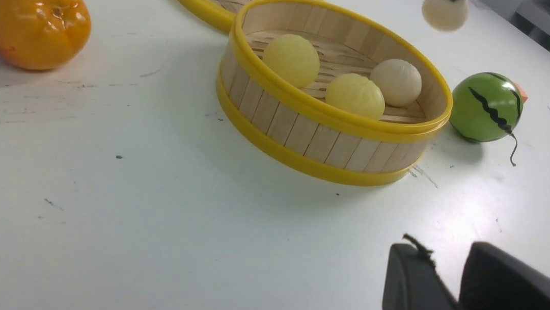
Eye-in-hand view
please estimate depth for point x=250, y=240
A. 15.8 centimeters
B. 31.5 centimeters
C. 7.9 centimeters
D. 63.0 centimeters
B.
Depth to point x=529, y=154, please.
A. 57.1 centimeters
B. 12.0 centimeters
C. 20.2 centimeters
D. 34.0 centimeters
A.
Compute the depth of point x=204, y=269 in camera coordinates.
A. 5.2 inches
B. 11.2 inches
B.
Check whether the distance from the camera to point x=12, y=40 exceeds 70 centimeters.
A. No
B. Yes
A.
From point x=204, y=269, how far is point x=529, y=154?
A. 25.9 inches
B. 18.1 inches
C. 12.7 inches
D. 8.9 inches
B.
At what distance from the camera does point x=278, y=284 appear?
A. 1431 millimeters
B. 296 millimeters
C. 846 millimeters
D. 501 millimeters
B.
